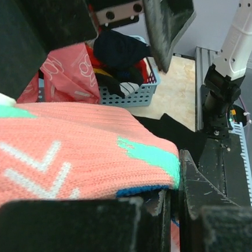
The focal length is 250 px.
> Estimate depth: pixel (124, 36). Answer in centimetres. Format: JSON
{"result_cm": 55.8}
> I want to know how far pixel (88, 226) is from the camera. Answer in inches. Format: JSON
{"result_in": 1.3}
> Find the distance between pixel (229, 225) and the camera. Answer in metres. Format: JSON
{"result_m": 0.030}
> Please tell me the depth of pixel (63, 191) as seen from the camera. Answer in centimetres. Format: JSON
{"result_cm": 7.0}
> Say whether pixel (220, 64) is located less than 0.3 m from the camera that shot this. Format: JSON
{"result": false}
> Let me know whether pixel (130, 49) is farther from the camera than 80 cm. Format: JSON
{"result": false}
